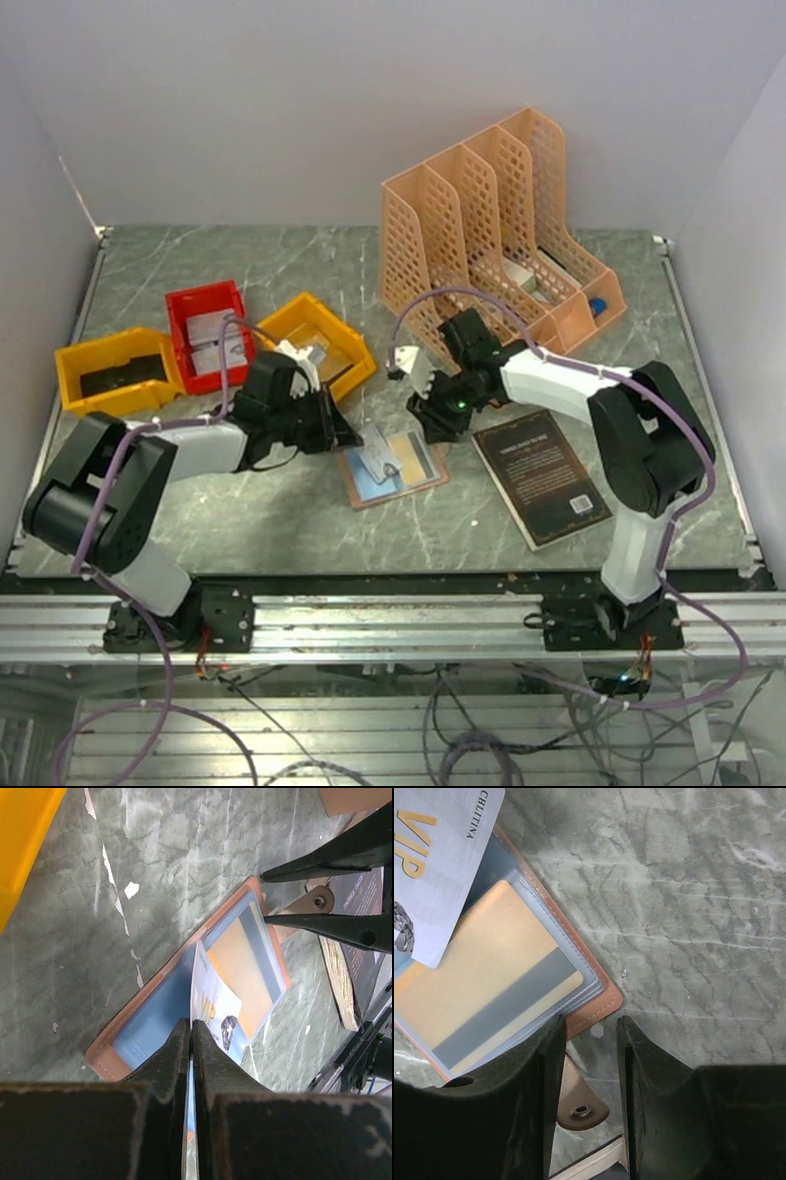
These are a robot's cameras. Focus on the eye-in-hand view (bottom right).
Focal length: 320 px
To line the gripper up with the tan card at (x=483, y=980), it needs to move 2.0 inches to the left.
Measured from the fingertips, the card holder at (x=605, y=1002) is 0.3 inches away.
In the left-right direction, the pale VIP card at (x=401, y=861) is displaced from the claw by 2.8 inches to the left.
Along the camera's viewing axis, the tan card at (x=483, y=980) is 5.6 inches out.
